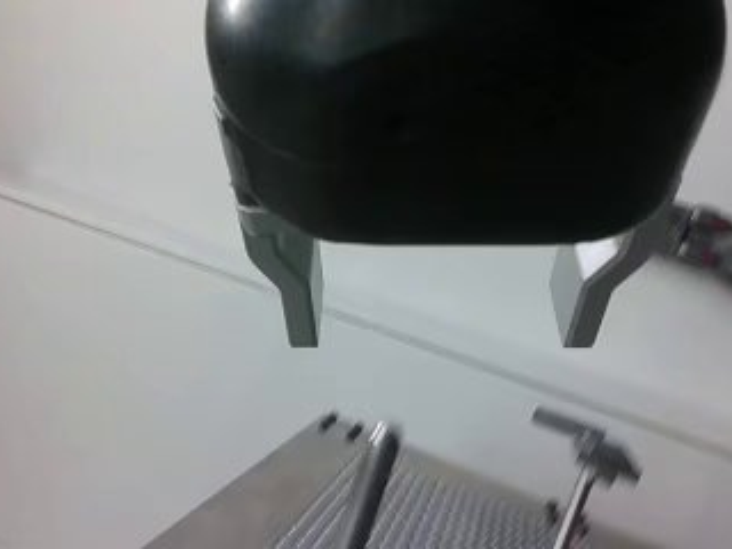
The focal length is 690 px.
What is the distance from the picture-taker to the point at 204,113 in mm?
1549

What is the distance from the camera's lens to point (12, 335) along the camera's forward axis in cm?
139.4

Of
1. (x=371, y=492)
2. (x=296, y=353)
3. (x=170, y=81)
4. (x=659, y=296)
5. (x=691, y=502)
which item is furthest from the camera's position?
(x=170, y=81)

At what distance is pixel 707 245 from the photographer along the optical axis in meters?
1.256

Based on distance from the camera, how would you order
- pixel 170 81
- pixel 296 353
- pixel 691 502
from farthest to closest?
pixel 170 81, pixel 296 353, pixel 691 502

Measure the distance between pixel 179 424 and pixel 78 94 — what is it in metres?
0.809

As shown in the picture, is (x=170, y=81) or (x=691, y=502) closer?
(x=691, y=502)

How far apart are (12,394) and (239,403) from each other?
0.482 meters

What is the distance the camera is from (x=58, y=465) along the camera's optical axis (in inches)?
54.53

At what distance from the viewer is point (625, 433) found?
1.108 m

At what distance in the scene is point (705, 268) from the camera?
4.178ft

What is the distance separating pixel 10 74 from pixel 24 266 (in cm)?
54.8

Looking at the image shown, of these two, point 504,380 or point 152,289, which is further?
point 152,289

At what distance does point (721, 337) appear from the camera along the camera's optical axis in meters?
1.300

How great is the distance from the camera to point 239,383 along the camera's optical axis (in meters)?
1.278

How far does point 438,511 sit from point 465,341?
0.658m

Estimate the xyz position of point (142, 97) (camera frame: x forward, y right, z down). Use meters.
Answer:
(1.582, -0.495, -0.393)

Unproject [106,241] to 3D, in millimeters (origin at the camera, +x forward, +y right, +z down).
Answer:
(1328, -486, -62)

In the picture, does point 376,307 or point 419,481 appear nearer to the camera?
point 419,481

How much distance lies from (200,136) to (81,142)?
0.961ft

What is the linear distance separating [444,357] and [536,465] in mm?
234

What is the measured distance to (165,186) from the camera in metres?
1.580

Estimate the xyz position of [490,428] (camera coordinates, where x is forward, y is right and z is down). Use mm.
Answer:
(1164, 211, 262)
